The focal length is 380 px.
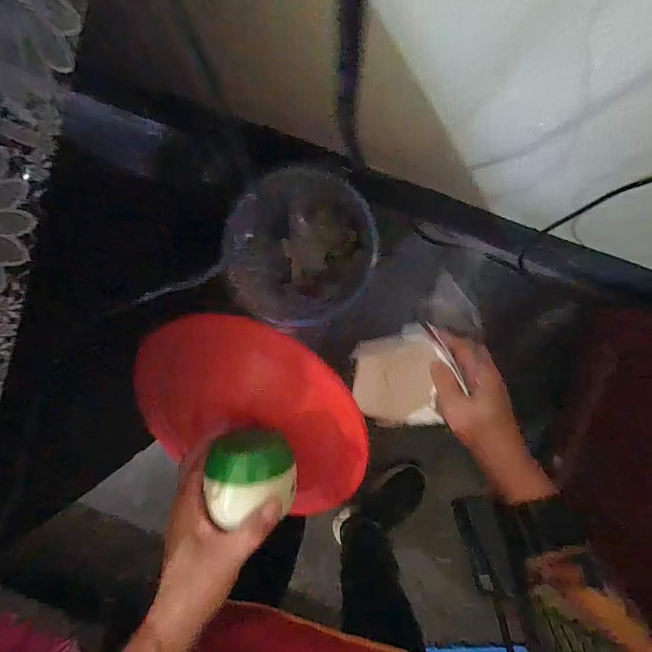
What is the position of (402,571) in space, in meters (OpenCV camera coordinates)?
(0.151, 0.487, 0.749)

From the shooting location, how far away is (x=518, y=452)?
0.33 metres

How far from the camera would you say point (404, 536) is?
2.537 ft

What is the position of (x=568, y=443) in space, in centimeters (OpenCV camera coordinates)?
(42.9, 20.8, 66.7)

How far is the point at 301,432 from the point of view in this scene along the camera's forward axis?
35.5 centimetres

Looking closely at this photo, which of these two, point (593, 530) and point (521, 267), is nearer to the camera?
point (593, 530)

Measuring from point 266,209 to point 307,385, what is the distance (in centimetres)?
34.6

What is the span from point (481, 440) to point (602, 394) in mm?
422

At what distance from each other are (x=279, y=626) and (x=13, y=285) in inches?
18.78

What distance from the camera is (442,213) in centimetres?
74.4

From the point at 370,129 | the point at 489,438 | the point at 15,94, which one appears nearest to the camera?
the point at 15,94

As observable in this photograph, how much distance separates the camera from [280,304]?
0.58 metres

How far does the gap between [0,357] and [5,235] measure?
0.06 metres

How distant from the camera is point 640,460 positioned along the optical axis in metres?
0.55

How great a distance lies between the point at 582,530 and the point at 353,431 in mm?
543

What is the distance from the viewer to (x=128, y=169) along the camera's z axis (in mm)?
411

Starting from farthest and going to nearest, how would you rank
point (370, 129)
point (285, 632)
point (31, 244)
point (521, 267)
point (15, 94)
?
point (521, 267)
point (370, 129)
point (285, 632)
point (31, 244)
point (15, 94)

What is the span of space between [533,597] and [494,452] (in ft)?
0.34

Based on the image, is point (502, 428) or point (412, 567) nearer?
point (502, 428)

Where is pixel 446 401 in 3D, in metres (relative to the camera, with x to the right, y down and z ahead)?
(0.117, 0.074, 0.367)

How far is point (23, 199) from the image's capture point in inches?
6.35

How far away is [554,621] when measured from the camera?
10.45 inches

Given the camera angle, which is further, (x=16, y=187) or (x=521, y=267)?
(x=521, y=267)
